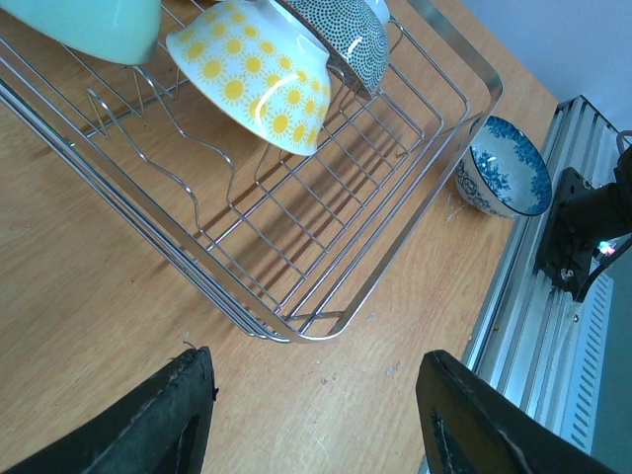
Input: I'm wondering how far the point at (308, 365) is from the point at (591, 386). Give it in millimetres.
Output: roughly 326 mm
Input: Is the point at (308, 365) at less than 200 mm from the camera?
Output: no
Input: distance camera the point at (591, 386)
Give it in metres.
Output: Close to 0.404 m.
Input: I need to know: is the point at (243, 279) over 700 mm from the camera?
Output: no
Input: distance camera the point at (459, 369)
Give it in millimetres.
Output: 80 mm, roughly.
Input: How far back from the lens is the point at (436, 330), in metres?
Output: Around 0.350 m.
